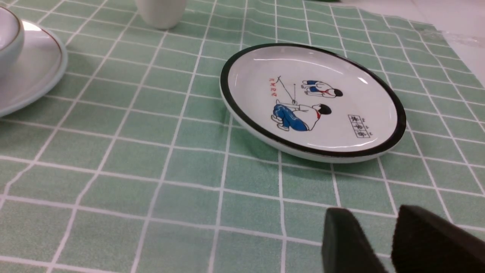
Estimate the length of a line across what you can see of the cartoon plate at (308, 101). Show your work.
Physical size ≈ 19.4 cm
Edges: (220, 74), (403, 132)
Size in the image = sqrt((403 - 220)^2 + (132 - 74)^2) = 192 px
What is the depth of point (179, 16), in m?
0.449
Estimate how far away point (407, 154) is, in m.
0.356
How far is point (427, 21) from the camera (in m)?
0.670
